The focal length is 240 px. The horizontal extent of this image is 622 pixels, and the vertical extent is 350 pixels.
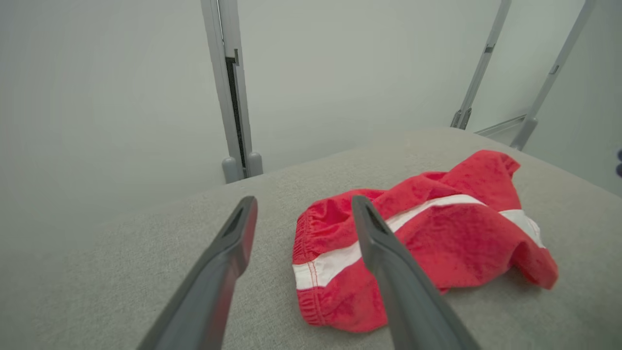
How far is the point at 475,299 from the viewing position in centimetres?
22.3

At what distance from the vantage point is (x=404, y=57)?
2.639ft

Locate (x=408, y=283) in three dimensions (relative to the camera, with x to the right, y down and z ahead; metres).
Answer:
(0.027, 0.027, 0.066)

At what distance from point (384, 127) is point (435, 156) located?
0.513m

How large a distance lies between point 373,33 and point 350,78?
141mm

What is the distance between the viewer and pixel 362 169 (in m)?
0.406

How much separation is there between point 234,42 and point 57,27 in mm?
306

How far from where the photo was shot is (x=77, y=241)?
0.254 metres

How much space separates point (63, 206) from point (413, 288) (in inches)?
29.11

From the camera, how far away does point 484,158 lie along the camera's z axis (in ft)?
0.782

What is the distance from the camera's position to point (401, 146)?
1.643 feet

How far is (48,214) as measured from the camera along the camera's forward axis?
501 mm

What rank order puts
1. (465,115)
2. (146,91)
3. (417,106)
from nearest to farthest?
(146,91) → (417,106) → (465,115)

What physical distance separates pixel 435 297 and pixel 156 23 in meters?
0.604

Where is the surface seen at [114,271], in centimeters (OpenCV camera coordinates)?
(-19.1, 8.4, 22.3)

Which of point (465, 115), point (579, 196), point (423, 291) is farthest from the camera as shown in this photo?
point (465, 115)

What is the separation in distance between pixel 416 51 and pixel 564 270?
792 mm

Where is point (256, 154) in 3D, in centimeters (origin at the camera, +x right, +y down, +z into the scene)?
(-16.5, -9.3, 71.3)

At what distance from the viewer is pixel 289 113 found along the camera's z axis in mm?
701

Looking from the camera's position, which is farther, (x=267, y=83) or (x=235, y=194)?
(x=267, y=83)

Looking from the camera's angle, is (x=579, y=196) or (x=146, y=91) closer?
(x=579, y=196)

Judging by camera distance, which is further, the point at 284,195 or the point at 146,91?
the point at 146,91

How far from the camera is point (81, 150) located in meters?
0.477
